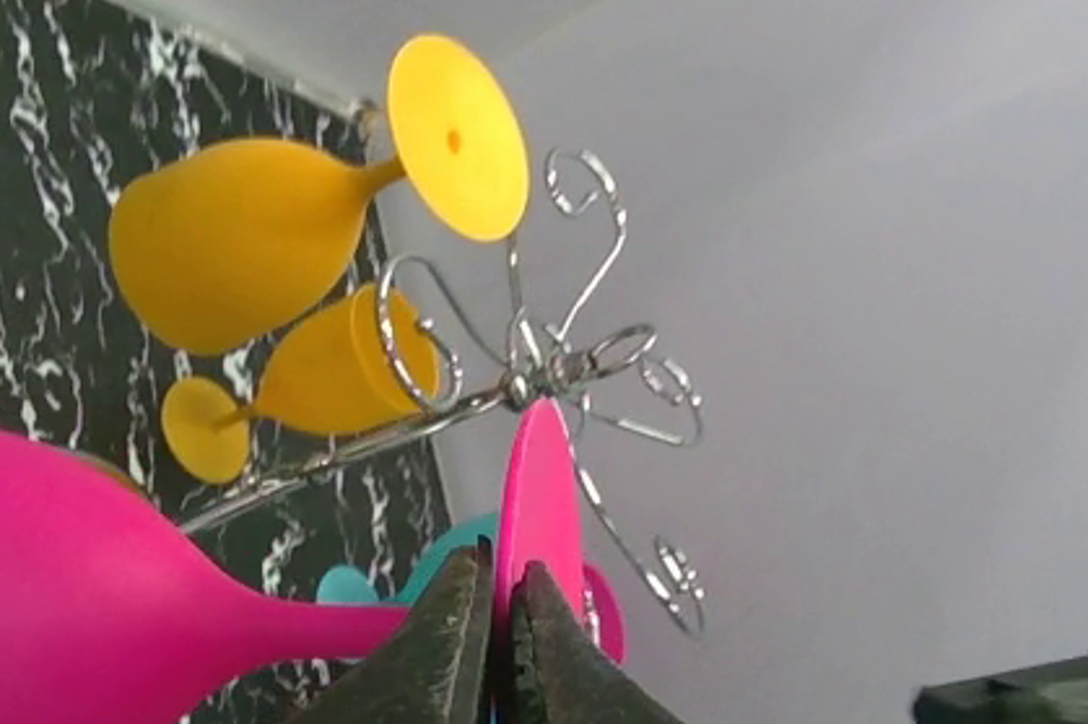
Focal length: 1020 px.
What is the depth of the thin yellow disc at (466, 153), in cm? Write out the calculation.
Physical span ≈ 7.4 cm
Edge pixels: (411, 43), (507, 235)
Span in pixels = √((507 - 411)² + (235 - 43)²) = 215 px
Depth = focal length × physical span / span in pixels = 1020 × 7.4 / 215 = 35.1 cm
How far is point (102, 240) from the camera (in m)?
0.663
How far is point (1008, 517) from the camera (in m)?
0.726
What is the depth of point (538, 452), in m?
0.155
